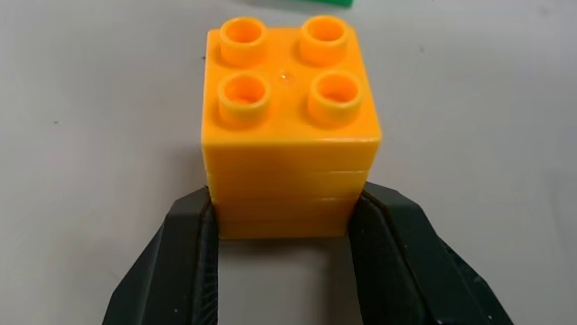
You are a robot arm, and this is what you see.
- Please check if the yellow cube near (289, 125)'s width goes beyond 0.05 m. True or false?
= False.
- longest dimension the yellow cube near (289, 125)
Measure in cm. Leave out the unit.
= 4.7
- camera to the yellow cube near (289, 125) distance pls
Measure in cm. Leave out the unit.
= 7.6
